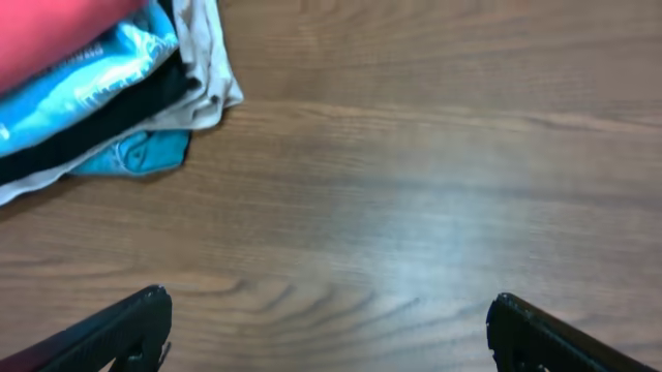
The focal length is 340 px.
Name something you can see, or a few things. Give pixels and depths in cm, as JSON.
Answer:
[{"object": "light blue shirt", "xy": [104, 62], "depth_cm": 21.4}]

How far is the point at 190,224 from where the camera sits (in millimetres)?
275

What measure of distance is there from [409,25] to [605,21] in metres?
0.186

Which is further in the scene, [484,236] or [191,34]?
[191,34]

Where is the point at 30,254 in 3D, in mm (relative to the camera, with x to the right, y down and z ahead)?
(-249, 56, 274)

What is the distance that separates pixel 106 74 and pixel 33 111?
5.3cm

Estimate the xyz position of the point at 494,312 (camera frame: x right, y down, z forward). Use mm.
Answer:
(45, 35, 93)

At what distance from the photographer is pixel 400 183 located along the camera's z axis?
0.275 metres

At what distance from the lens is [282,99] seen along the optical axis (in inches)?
12.24

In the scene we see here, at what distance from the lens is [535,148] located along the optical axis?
0.278 meters

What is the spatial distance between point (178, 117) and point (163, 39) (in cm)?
7.0

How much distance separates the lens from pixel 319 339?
0.238 metres

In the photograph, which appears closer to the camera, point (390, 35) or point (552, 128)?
point (552, 128)

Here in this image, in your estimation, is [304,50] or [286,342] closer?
[286,342]

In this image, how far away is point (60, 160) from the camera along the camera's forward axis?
0.255 metres

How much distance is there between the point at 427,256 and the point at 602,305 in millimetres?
123

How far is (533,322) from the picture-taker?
76 millimetres

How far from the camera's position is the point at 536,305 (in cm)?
23.6
